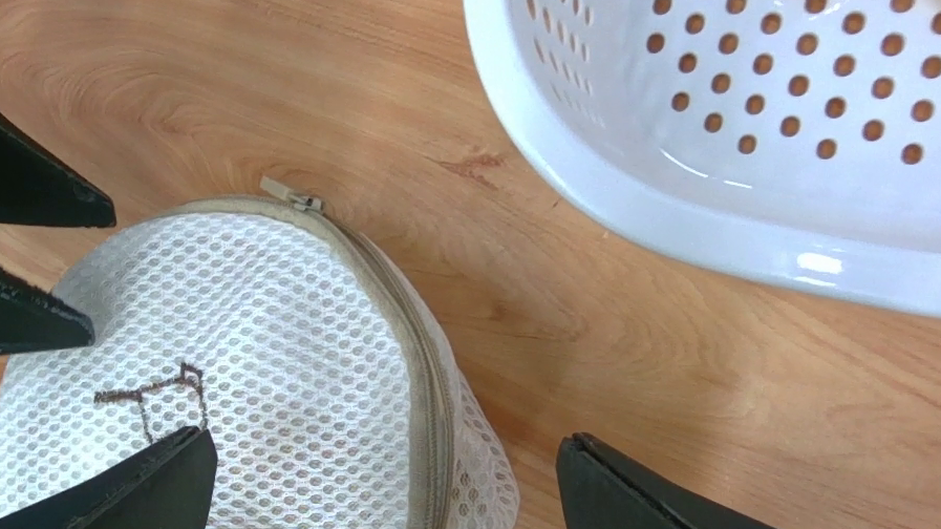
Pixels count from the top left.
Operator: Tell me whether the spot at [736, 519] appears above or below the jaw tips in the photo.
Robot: The spot at [736, 519] appears below the jaw tips in the photo.
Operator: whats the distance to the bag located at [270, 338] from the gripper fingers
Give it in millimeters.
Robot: Around 65 millimeters, I'd say.
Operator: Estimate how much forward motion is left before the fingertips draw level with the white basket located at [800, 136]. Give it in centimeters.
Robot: Around 9.8 centimeters forward.
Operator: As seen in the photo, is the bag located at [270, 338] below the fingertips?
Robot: No.
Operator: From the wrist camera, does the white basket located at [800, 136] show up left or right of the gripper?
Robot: Right.
